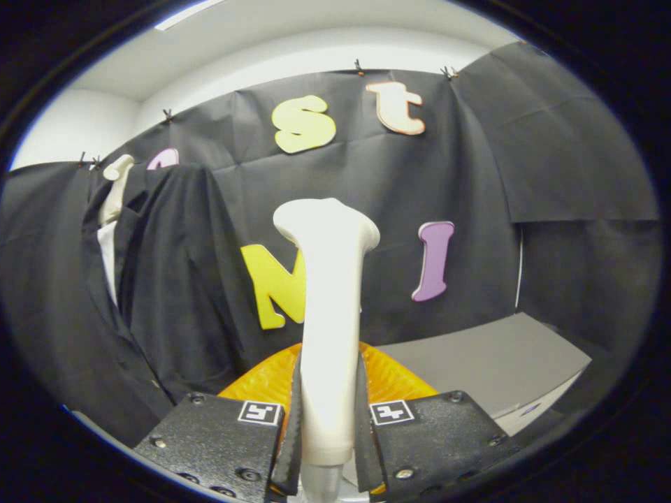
Query: If I drew a straight line from the white garment steamer at <329, 307> to point <514, 277>, how long would it be, in centimetres?
Result: 81.0 cm
Query: As seen in the photo, which lies farther from the camera: the grey tabletop at <493, 363> or point <423, 98>?
Result: point <423, 98>
Query: Does this frame include the dark jacket?
Result: yes
